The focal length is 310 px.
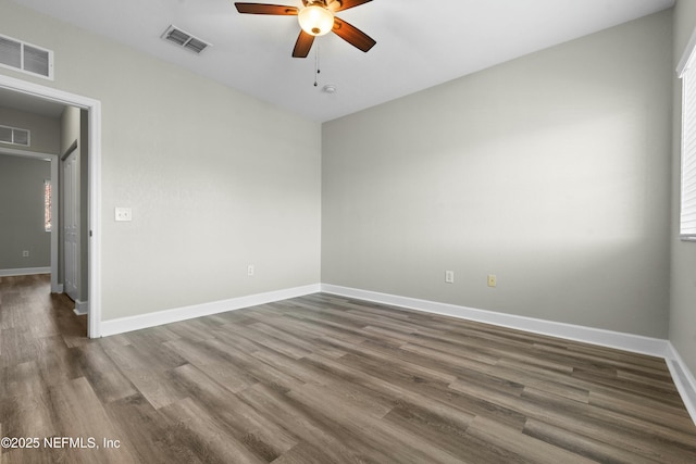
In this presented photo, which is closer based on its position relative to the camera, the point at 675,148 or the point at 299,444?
the point at 299,444

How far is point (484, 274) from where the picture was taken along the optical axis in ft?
10.5

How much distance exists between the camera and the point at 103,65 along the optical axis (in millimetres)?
2750

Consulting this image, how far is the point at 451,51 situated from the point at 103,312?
398 centimetres

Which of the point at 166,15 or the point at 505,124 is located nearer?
the point at 166,15

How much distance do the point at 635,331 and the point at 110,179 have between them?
15.2ft

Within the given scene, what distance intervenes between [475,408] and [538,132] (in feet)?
8.17

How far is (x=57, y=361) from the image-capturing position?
220cm

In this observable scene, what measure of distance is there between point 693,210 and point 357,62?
282 centimetres

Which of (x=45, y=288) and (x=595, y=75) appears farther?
(x=45, y=288)

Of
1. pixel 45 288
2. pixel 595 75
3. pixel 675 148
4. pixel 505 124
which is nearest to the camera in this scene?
pixel 675 148

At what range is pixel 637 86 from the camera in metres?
2.44

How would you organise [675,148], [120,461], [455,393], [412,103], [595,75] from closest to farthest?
[120,461] → [455,393] → [675,148] → [595,75] → [412,103]

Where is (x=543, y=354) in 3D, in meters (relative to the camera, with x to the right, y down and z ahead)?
(1.50, 0.94, 2.36)

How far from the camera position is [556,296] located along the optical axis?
2.77 metres

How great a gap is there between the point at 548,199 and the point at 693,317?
1.34 m

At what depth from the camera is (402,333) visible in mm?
2863

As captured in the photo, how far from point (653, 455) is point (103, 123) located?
4224 mm

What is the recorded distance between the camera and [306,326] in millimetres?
3023

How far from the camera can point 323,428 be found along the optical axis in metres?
1.46

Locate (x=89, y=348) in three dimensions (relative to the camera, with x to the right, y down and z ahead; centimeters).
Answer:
(-206, 93, 245)

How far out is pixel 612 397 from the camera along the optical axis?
1.75m

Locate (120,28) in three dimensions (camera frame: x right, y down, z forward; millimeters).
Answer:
(-1936, -1728, 2611)
